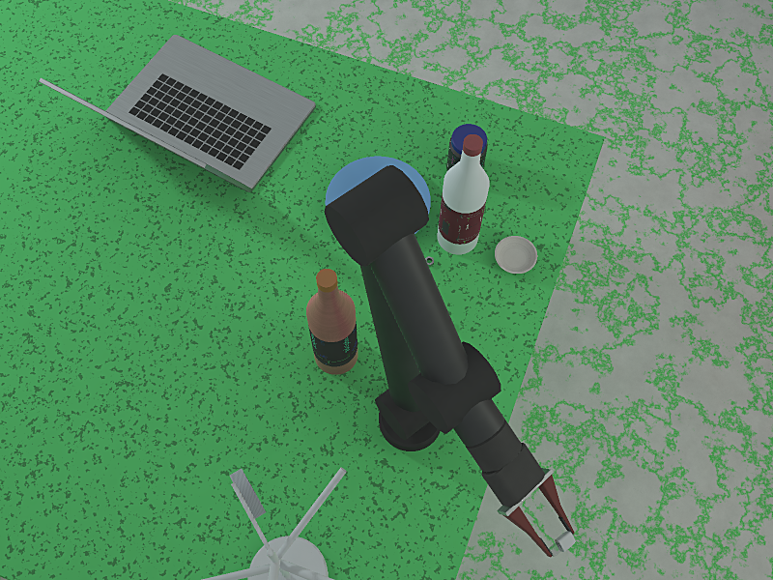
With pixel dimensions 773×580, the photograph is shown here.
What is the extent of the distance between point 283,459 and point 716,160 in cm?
169.7

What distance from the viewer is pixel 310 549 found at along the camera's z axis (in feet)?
4.479

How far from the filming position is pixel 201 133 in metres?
1.699

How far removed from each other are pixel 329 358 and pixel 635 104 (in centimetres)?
159.4

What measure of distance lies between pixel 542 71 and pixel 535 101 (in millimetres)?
120

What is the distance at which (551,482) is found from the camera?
1140 mm

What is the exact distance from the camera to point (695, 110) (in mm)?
2607

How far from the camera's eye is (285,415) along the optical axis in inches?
57.95

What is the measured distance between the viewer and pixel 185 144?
1.689 metres

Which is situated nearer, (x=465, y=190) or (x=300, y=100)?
(x=465, y=190)

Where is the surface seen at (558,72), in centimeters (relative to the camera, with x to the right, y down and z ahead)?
(52.3, -66.4, 266.6)

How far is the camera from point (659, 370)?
7.398ft

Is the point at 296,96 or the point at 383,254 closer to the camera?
the point at 383,254

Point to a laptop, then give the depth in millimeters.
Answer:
(209, 111), 1722 millimeters

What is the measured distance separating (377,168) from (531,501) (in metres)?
0.938

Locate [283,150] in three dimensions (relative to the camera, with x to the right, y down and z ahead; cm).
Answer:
(-20.0, -27.1, 169.7)

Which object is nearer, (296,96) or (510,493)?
(510,493)

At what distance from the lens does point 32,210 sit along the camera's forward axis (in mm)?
1639
